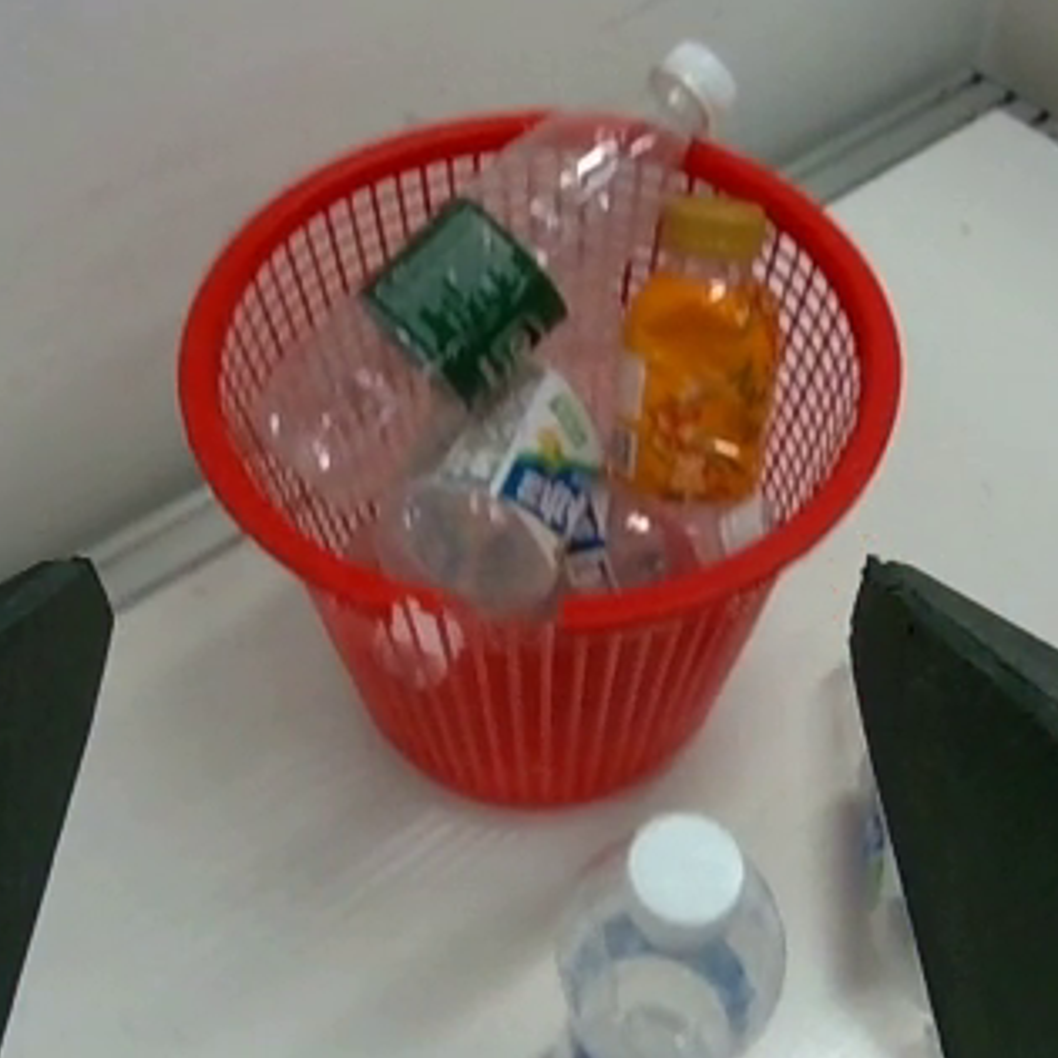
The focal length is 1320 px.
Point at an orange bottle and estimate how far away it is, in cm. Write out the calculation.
Pixel: (700, 327)
Endpoints: (688, 503), (715, 195)
Span in the image = √((715 - 688)² + (503 - 195)²) = 309 px
Real span ≈ 12.1 cm
Depth = focal length × real span / span in the image = 1320 × 12.1 / 309 = 51.7 cm
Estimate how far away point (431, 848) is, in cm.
56.9
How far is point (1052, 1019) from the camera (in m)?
0.094
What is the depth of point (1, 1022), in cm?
12.3
